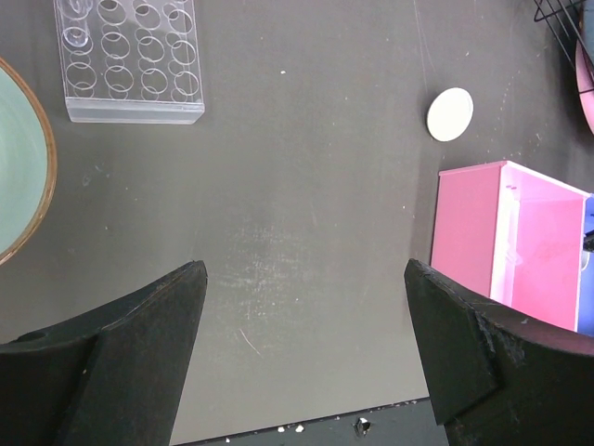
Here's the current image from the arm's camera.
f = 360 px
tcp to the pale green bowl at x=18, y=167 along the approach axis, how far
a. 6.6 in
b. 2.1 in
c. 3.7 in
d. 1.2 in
b

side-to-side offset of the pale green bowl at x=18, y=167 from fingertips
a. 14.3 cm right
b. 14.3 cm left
b

